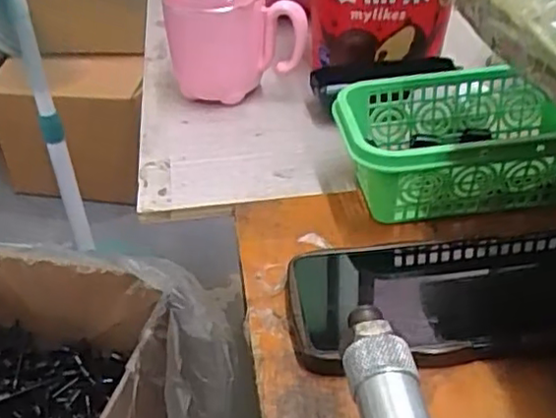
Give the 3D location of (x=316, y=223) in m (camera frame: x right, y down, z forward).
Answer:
(0.023, 0.009, 0.404)

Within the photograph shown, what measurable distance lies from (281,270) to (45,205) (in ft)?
4.80

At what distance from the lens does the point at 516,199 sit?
0.40 meters

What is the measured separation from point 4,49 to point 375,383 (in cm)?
201.0

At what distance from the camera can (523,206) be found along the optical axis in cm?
40.6

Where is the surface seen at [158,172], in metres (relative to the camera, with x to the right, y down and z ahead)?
(-0.085, -0.026, 0.463)

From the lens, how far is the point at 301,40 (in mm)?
526

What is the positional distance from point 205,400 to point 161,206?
0.798 feet

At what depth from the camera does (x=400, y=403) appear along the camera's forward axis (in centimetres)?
21.1

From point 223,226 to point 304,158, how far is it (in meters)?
1.03

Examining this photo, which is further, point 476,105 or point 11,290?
point 11,290

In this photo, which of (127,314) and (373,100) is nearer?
(373,100)

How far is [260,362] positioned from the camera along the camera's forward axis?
31.9 cm

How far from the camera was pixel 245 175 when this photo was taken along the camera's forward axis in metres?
0.45

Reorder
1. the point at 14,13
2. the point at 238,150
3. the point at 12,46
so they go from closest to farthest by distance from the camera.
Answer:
the point at 238,150, the point at 14,13, the point at 12,46

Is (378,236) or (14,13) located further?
(14,13)

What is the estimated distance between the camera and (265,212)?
0.42 meters

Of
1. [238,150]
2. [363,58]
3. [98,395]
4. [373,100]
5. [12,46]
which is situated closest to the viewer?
[373,100]

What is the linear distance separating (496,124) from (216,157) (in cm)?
19.2

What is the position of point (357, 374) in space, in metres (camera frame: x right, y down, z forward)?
(0.027, 0.057, 0.225)

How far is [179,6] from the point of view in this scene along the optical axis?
496 mm

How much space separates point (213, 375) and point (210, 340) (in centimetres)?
4.8

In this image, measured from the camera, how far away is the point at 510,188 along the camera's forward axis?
0.39 metres
